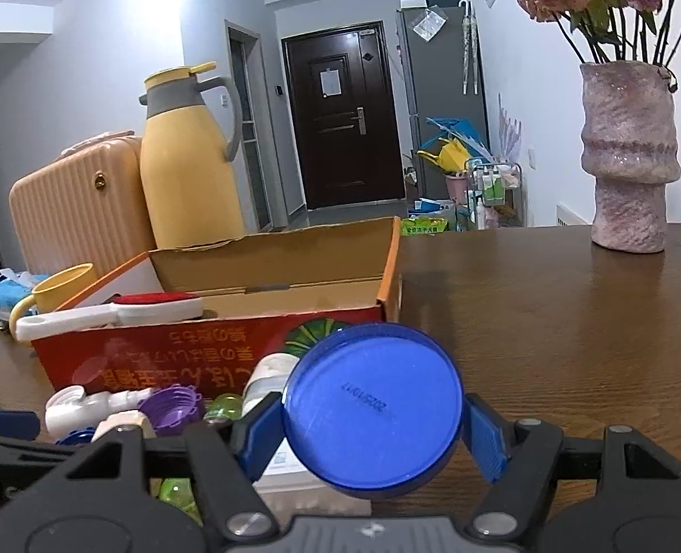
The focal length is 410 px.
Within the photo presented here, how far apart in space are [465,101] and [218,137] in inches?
101.77

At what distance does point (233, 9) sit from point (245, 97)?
899 mm

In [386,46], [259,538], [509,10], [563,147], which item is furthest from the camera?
[386,46]

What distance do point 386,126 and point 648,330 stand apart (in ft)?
14.46

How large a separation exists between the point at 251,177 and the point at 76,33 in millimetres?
2176

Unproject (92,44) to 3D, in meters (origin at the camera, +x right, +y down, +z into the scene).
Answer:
(-1.972, -1.839, 2.489)

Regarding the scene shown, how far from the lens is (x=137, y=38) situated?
2.44 m

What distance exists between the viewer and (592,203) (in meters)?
1.05

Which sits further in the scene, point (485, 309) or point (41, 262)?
point (41, 262)

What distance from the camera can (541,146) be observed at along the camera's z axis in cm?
149.2

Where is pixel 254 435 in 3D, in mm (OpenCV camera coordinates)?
(-23, 41, 102)

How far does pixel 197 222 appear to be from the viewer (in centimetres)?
55.5

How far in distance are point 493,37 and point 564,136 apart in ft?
4.03

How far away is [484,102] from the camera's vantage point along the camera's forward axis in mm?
2638

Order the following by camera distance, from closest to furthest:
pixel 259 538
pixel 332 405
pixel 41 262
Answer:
pixel 259 538 → pixel 332 405 → pixel 41 262

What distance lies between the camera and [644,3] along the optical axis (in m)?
0.27

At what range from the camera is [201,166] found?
540 mm

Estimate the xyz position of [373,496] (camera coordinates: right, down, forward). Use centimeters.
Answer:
(0.9, 6.4, 11.1)

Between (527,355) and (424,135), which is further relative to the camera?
(424,135)

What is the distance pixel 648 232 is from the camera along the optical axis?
411 millimetres

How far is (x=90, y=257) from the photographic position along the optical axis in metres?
0.59

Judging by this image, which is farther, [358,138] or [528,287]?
[358,138]

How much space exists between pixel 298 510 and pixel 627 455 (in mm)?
139
